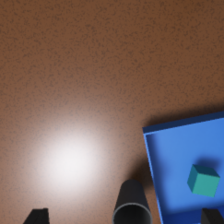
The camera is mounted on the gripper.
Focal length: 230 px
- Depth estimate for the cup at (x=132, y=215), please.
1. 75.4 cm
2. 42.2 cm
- 2.
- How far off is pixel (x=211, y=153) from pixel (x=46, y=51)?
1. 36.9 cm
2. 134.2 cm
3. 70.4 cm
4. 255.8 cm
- 1.
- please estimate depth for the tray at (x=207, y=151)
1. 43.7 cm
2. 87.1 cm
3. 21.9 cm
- 1.
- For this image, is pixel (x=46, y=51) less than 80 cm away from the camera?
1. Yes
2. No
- 1.
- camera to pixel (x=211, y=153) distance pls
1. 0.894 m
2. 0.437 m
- 2.
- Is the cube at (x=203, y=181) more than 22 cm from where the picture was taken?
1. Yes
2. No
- 1.
